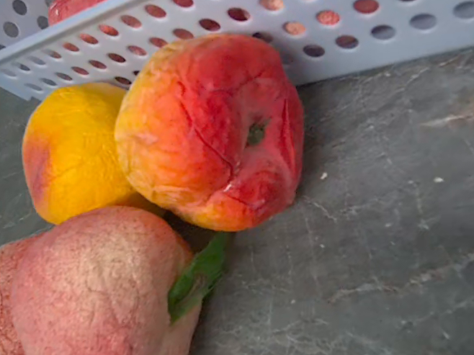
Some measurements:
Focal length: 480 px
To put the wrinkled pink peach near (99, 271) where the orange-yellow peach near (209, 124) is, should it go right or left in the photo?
Right
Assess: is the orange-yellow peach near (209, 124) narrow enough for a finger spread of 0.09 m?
Yes
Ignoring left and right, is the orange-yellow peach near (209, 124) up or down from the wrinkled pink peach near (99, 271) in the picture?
Up
